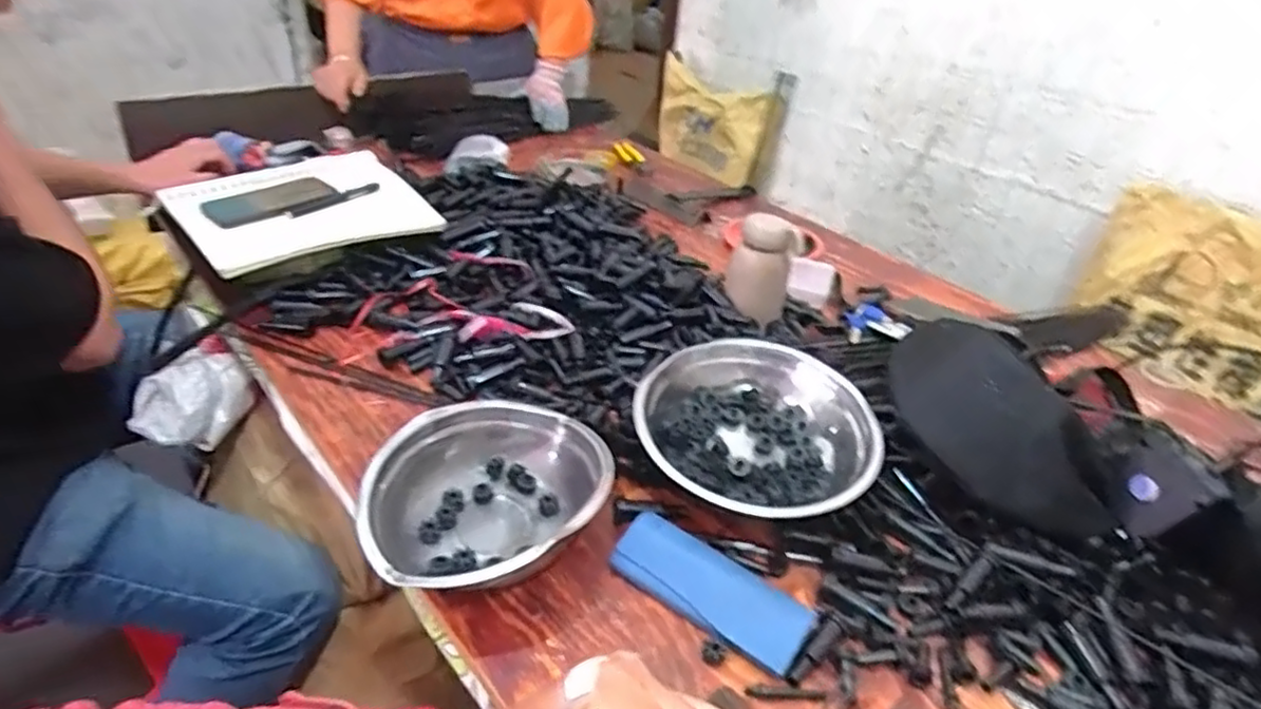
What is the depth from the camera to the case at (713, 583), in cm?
57.3
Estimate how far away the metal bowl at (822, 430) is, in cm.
67.8
